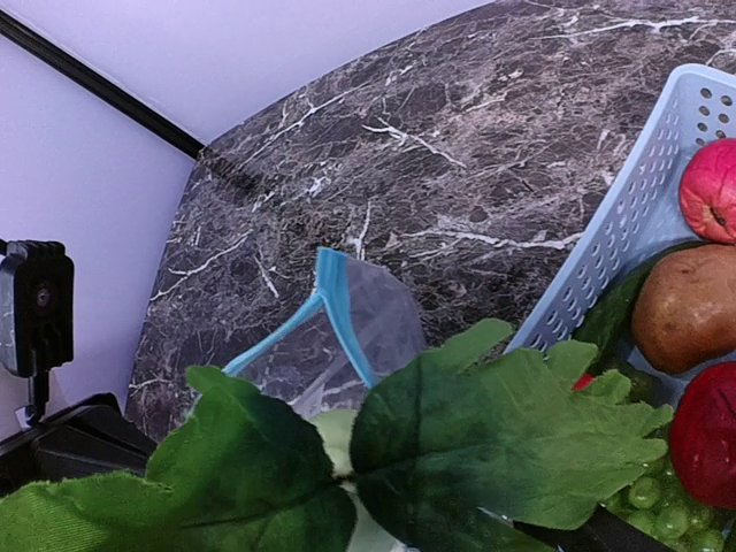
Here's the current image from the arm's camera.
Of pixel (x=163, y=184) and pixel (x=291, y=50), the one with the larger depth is pixel (x=163, y=184).
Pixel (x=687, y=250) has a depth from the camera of seven inches.
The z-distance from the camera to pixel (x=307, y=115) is twenty-two inches.
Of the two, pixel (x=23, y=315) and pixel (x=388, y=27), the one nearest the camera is pixel (x=23, y=315).
